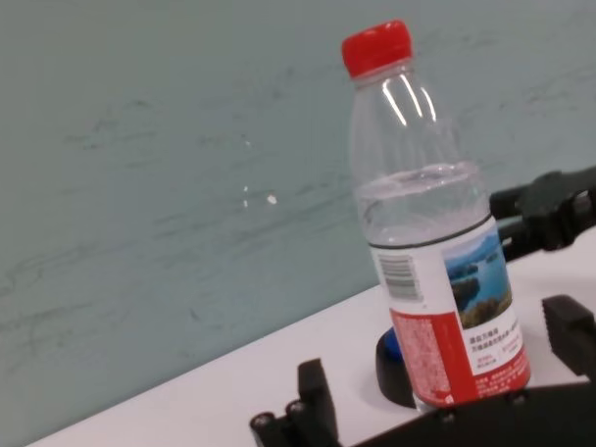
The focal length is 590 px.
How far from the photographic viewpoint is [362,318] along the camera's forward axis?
0.56 metres

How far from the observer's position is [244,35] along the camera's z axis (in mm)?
545

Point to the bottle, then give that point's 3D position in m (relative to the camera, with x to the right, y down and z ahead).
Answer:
(437, 238), at (0.065, 0.007, 0.276)

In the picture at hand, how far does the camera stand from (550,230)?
1.110 ft

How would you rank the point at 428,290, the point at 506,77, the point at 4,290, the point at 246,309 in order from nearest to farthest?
the point at 428,290, the point at 4,290, the point at 246,309, the point at 506,77

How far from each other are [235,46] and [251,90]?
0.04 m

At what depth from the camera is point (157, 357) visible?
0.54 metres

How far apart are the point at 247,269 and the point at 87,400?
18.2cm

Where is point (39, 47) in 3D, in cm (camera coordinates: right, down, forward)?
(-20.6, -14.0, 47.9)

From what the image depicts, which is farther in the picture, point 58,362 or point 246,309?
point 246,309

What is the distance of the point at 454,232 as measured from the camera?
0.907 ft

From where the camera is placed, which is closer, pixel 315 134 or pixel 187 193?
pixel 187 193

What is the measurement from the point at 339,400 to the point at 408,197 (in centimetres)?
20.0

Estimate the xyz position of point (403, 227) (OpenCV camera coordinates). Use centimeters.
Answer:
(5.1, 0.2, 28.2)

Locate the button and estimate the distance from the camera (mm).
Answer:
[391,362], 393 mm

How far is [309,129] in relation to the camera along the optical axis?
0.58 meters

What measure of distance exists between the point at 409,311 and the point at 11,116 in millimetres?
361

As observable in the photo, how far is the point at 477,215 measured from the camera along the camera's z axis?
28.2 cm

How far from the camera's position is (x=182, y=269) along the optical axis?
54.1 cm
